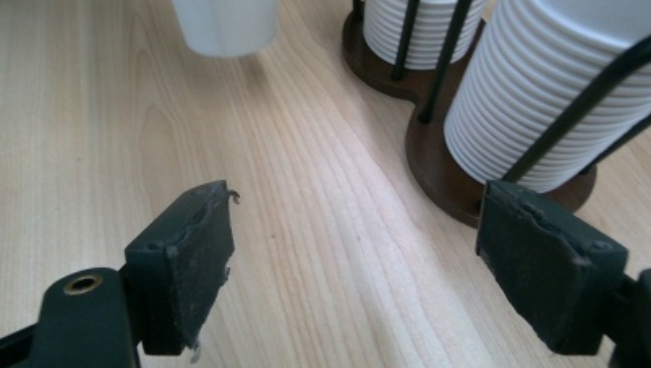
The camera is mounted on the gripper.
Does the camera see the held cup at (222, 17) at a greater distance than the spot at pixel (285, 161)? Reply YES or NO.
NO.
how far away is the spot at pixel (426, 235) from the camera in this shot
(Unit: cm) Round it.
19cm.
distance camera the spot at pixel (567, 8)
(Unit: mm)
111mm.
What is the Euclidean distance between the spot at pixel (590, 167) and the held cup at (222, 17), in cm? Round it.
21cm.
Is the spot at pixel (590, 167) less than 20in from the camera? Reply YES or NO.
YES.
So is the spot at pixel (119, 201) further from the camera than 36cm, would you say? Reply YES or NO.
NO.
